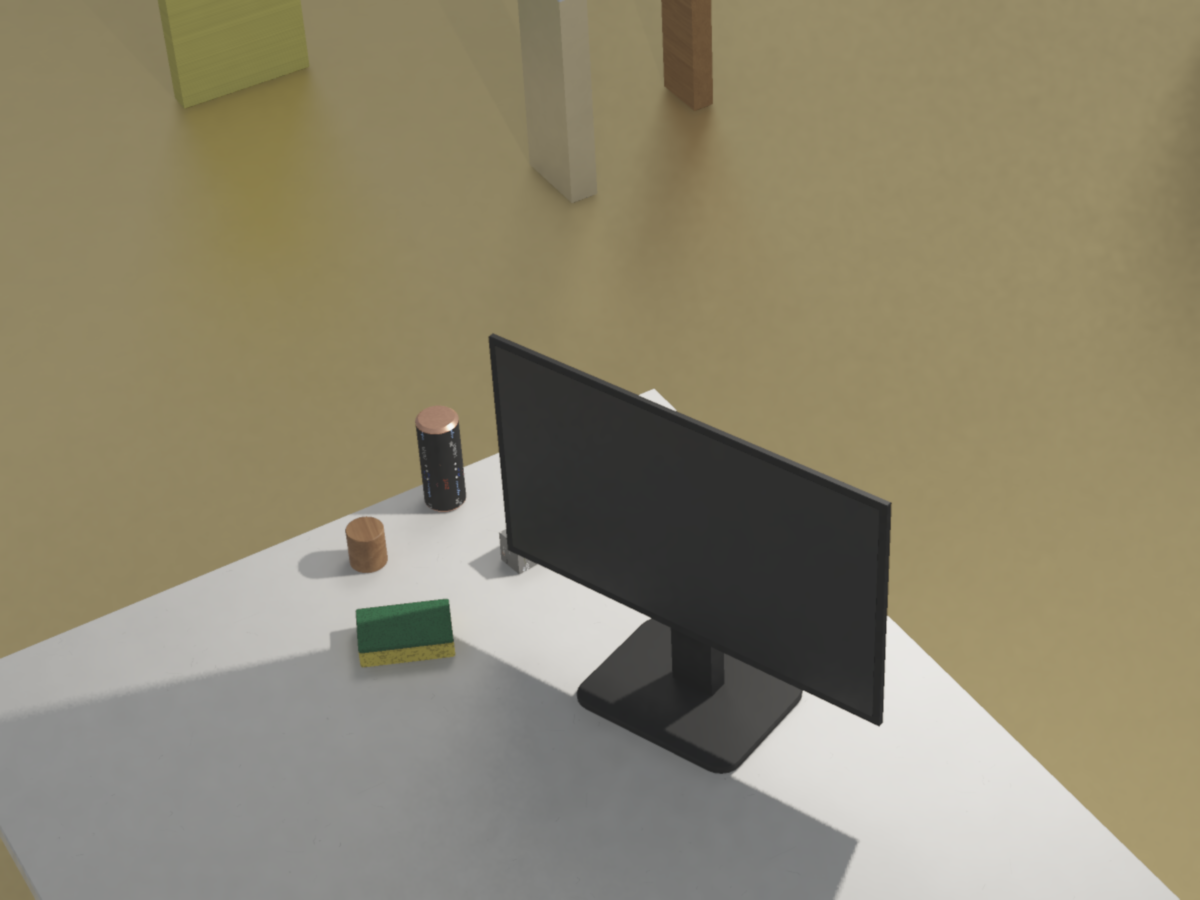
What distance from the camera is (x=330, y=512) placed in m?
4.416

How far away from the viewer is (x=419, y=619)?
295.8 cm

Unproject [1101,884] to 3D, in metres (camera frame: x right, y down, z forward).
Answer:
(0.525, 0.455, 2.645)

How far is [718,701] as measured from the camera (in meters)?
2.861

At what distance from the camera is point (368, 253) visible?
16.454ft

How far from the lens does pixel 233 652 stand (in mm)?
2972

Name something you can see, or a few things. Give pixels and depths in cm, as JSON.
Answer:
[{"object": "monitor", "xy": [694, 558], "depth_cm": 273.1}, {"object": "cylinder", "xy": [366, 544], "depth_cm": 303.7}]

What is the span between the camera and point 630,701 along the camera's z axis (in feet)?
9.407

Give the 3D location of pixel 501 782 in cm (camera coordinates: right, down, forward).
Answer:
(-10.9, 36.7, 279.4)

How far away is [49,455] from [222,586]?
1.611m

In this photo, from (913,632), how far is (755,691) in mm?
1295

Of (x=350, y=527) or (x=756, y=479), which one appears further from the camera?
(x=350, y=527)

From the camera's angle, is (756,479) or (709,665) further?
(709,665)

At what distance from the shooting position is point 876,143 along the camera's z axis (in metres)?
5.238

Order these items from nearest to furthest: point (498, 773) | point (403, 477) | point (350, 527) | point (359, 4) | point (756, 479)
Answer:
point (756, 479) → point (498, 773) → point (350, 527) → point (403, 477) → point (359, 4)

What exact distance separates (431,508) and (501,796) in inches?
19.34

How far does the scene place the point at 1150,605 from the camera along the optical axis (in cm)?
414.5

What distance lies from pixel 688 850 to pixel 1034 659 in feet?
4.875
